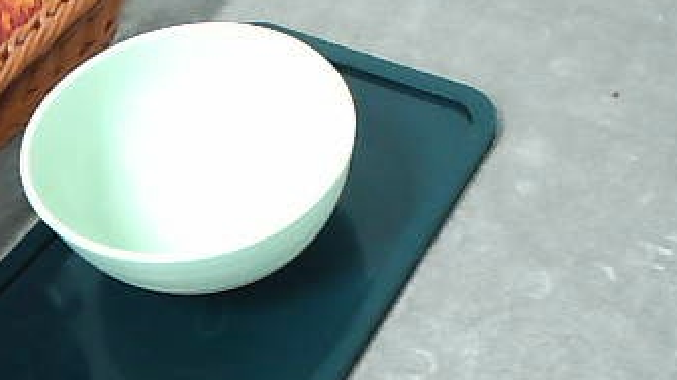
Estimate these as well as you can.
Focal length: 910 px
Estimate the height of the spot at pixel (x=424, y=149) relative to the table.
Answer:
It's 0.0 centimetres up.
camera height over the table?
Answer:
The camera is at 31.9 centimetres.
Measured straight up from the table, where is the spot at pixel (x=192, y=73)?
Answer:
Its height is 4.7 centimetres.
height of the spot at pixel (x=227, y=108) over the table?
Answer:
Its height is 3.3 centimetres.
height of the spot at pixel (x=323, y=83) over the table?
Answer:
Its height is 5.9 centimetres.
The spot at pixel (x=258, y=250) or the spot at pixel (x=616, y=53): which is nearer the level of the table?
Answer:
It's the spot at pixel (x=616, y=53).
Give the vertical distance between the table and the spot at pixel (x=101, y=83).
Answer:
It's 5.7 centimetres up.
